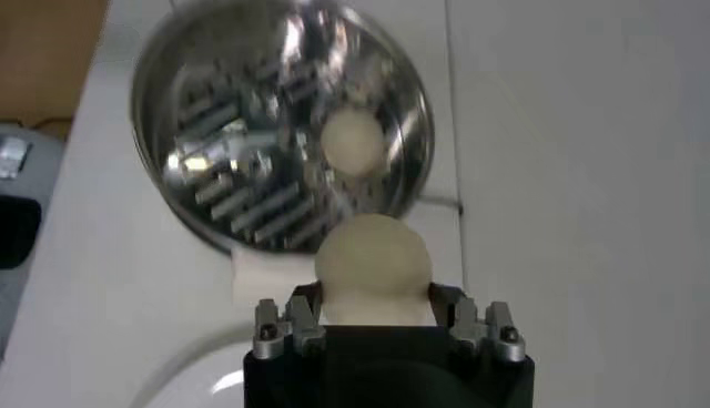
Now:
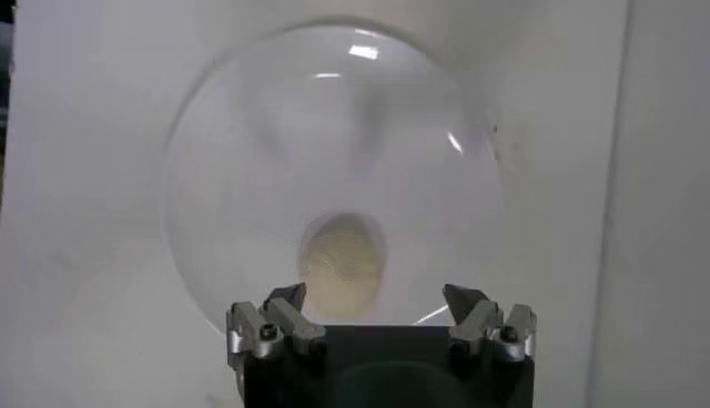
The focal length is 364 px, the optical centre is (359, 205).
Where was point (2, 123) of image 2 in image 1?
out of view
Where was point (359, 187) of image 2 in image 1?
out of view
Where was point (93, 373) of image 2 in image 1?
out of view
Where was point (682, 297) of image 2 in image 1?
out of view
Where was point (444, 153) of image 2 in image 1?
out of view
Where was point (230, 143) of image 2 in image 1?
out of view
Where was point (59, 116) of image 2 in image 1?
out of view
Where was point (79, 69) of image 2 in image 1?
out of view
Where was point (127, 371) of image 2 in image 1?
out of view
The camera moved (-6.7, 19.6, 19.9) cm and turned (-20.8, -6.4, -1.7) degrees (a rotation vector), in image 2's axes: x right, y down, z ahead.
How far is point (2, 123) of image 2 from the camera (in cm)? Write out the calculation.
In image 1: out of view, so can't triangulate
Depth: about 31.1 cm
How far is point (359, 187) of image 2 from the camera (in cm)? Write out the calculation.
In image 1: out of view, so can't triangulate
Depth: about 35.4 cm
